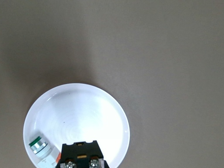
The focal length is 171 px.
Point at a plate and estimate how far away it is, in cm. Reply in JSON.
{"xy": [80, 114], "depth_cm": 30.4}
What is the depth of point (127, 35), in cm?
28.7
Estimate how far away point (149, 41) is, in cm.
28.9
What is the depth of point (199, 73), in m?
0.30
